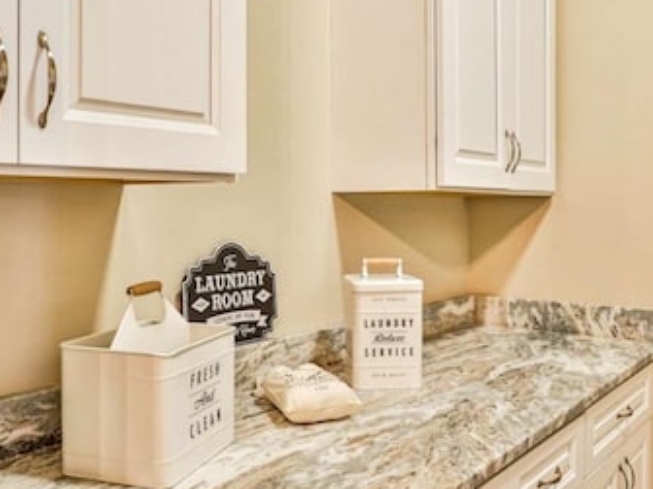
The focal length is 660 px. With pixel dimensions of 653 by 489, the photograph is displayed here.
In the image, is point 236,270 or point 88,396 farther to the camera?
point 236,270

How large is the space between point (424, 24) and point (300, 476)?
1.12 m

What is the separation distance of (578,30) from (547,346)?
1034mm

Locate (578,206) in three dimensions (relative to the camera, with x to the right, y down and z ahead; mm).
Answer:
(823, -126, 2221)

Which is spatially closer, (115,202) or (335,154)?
(115,202)

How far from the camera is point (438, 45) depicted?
5.32ft

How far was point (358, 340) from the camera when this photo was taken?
1569 mm

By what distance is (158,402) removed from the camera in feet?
3.18

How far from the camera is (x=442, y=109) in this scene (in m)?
1.63

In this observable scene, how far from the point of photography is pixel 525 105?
2.01m

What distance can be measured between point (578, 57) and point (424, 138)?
2.87 ft

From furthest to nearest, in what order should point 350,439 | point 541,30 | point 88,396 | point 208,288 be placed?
point 541,30 > point 208,288 > point 350,439 > point 88,396

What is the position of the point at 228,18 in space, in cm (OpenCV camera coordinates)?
(-16, -37, 106)

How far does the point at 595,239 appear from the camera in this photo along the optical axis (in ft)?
7.19

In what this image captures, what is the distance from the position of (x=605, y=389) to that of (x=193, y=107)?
1.23 m

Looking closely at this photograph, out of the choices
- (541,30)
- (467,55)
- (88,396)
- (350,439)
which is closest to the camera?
(88,396)

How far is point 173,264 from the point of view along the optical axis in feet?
4.44

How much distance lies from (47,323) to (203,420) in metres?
0.34

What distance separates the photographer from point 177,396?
100cm

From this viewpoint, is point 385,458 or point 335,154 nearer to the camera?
point 385,458

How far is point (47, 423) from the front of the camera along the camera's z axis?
113 cm

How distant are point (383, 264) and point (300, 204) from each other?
295 mm

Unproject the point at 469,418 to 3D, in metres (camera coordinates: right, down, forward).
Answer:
(0.28, 0.35, 1.34)
